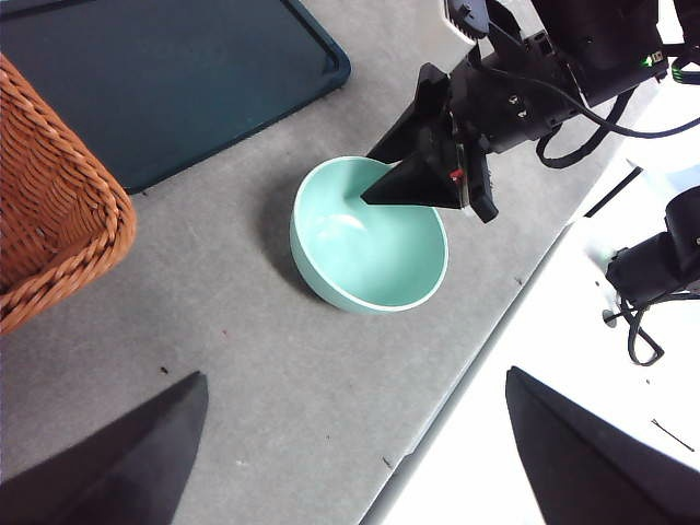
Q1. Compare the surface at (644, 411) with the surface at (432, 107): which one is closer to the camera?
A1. the surface at (432, 107)

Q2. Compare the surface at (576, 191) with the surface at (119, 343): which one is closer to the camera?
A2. the surface at (119, 343)

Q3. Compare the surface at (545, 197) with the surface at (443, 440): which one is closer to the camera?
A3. the surface at (443, 440)

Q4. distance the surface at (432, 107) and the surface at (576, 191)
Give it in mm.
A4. approximately 295 millimeters

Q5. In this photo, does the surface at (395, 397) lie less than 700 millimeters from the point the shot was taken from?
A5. yep

